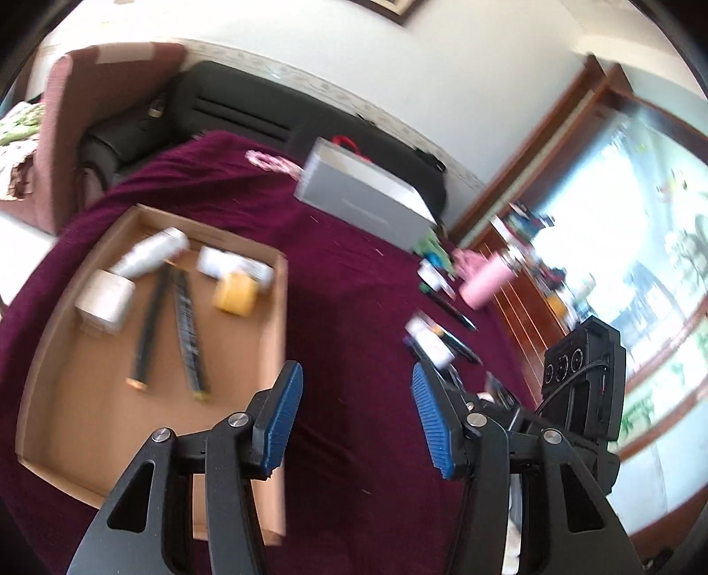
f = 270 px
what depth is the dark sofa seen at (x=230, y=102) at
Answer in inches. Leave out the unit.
41.0
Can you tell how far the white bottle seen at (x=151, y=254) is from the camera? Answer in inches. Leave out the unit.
8.6
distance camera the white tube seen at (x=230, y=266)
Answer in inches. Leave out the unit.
10.6
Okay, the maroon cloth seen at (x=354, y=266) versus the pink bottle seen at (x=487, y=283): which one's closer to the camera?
maroon cloth
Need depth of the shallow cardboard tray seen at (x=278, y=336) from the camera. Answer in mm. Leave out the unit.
245
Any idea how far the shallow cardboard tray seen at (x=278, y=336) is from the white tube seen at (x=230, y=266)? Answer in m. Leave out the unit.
0.097
